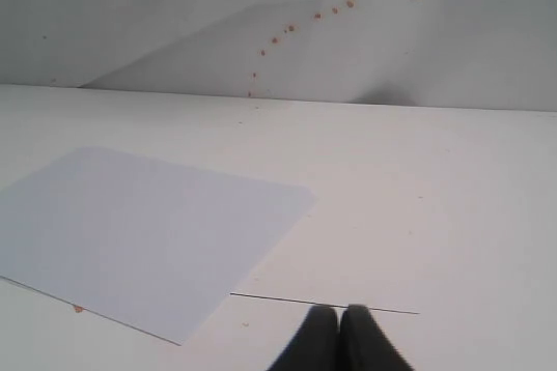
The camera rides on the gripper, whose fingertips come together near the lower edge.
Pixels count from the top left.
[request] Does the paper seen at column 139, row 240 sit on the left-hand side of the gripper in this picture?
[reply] yes
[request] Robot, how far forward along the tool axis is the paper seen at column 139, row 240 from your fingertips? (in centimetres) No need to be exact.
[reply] 31 centimetres
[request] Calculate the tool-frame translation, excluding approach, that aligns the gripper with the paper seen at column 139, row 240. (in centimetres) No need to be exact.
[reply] left: 16 centimetres, then down: 9 centimetres
